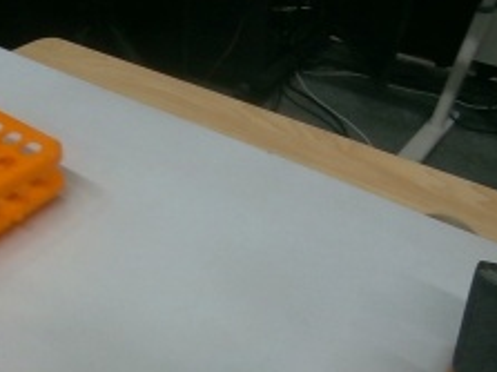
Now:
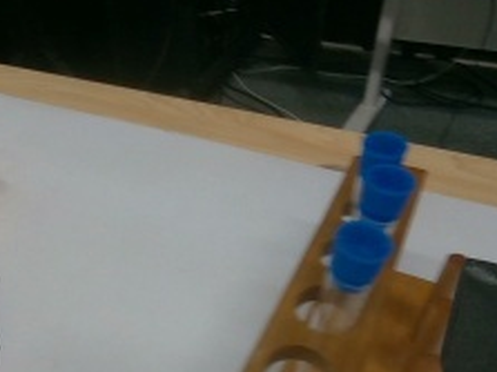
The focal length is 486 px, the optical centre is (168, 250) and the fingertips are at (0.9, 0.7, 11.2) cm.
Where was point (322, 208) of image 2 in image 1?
[454, 273]
